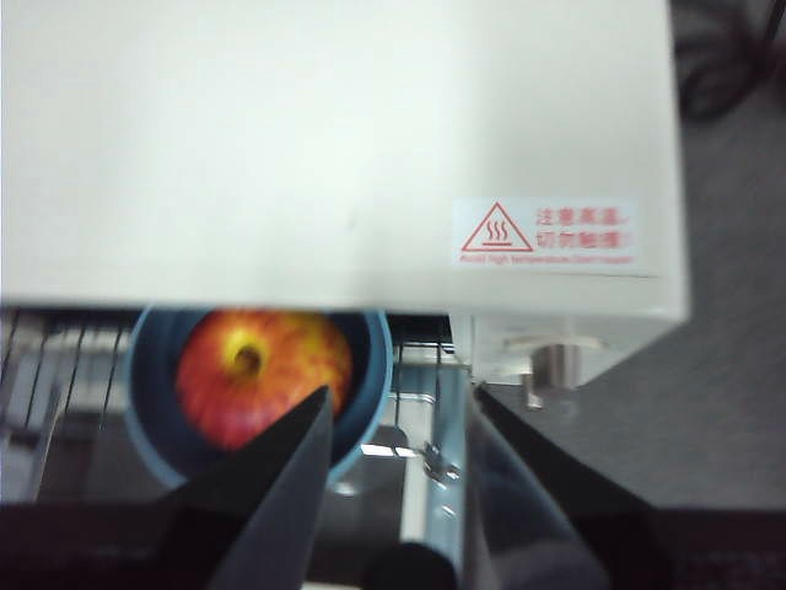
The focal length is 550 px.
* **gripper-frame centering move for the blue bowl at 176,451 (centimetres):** left 9.4 and down 7.2
